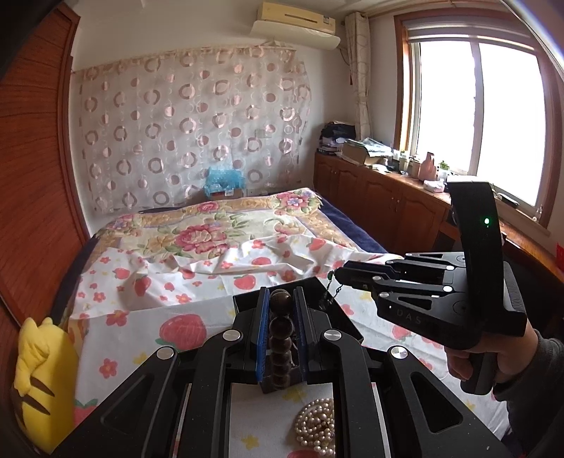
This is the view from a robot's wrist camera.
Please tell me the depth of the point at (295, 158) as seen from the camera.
approx. 2114mm
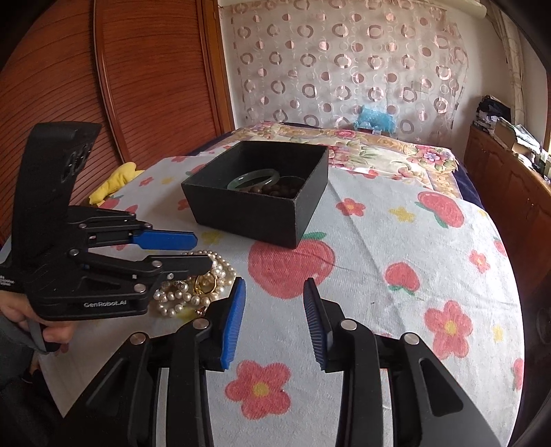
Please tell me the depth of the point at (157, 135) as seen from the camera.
approx. 874mm
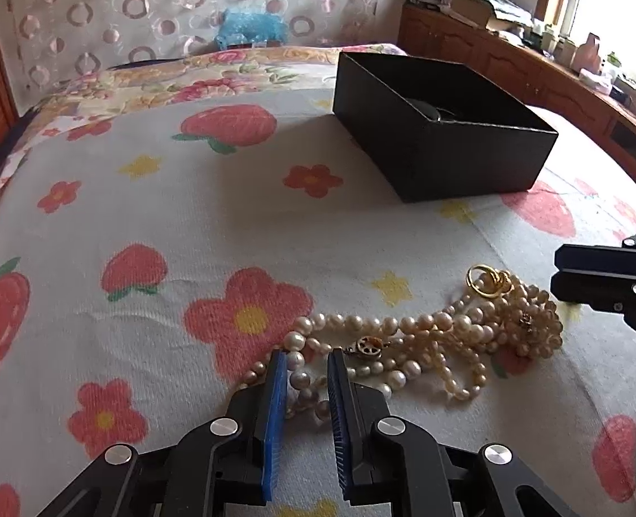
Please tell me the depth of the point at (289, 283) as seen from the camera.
approx. 159mm
